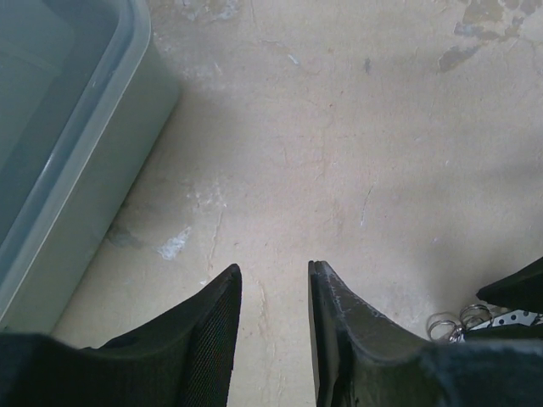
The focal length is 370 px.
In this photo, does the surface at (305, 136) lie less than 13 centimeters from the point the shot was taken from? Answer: no
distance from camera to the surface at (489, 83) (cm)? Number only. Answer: 25
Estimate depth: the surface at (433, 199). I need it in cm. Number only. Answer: 26
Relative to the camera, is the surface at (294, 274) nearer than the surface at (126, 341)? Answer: no
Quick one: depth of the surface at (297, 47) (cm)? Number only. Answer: 26
